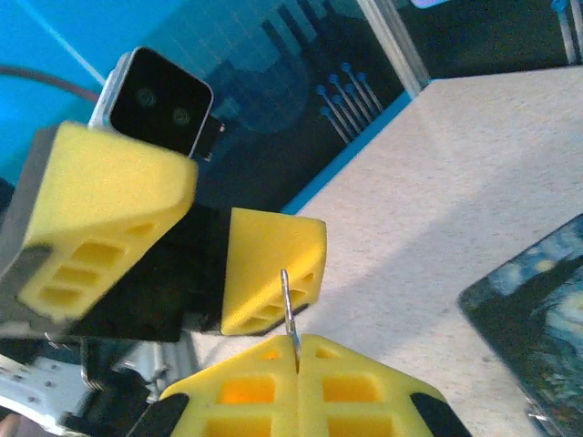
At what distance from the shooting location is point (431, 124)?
640 millimetres

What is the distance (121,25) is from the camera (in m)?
0.588

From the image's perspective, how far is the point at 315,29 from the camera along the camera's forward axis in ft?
2.332

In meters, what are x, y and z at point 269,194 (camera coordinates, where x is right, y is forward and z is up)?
(-0.051, 0.774, 0.060)

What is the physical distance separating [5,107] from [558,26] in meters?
0.845

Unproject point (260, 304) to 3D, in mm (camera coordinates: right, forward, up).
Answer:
(-13, 139, -32)

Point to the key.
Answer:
(287, 300)

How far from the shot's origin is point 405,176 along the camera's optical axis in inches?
22.71

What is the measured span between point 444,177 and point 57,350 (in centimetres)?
54.1

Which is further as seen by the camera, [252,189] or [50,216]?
[252,189]

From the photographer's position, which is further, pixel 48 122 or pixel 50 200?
pixel 48 122

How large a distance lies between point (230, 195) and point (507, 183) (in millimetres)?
500

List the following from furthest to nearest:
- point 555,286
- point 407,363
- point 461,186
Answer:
point 461,186 → point 407,363 → point 555,286

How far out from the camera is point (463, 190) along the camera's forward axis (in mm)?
473

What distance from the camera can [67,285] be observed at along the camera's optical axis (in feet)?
0.312

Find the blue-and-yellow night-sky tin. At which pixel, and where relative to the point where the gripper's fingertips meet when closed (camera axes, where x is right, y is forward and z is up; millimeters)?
[537,309], offset (167, 150, -26)

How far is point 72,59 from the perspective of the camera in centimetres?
57.6

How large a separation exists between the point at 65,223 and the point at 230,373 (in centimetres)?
4.9

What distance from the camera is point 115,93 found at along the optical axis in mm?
157
